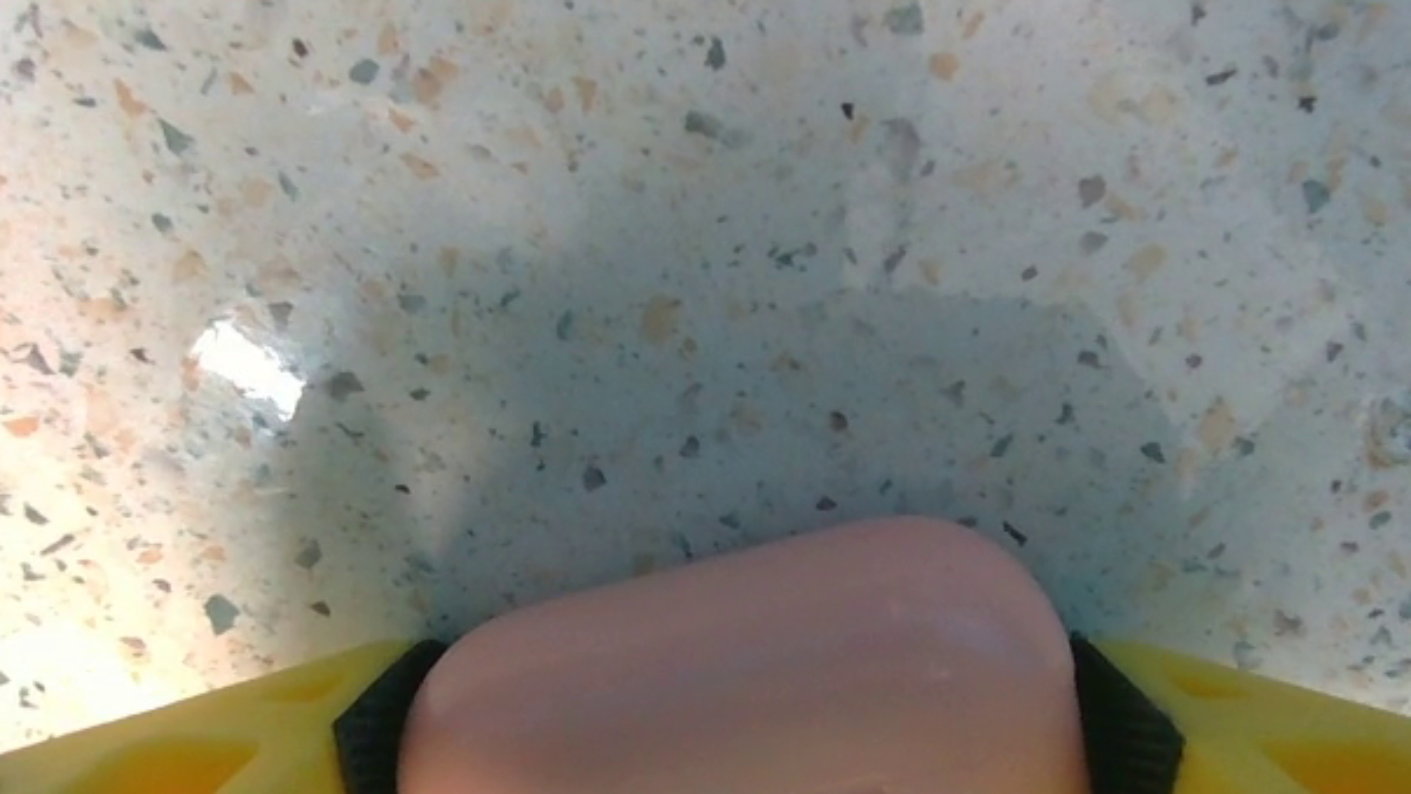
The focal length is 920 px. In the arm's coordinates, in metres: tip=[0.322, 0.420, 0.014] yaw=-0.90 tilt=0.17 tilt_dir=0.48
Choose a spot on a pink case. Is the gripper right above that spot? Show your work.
Pink case: at (738, 710)
Going straight down, the gripper lands at: (749, 684)
Gap right in the picture ~ -0.002 m
Gap up in the picture ~ 0.010 m (measured in the arm's xy plane; from this camera angle, the point appears below the landing spot)
Picture right, in the arm's axes = (cos(yaw), sin(yaw)) = (cos(-0.90), sin(-0.90)) = (0.622, -0.783)
Picture up, in the arm's axes = (-sin(yaw), cos(yaw)) = (0.783, 0.622)
Move = gap right * picture right + gap up * picture up = -0.002 * (0.622, -0.783) + 0.010 * (0.783, 0.622) = (0.007, 0.008) m
Target = tip + move = (0.322, 0.420) + (0.007, 0.008) = (0.329, 0.428) m
Distance to move = sqrt(0.007**2 + 0.008**2) = 0.011 m
Lined up (within 0.02 m)? 0.011 < 0.02, so yes
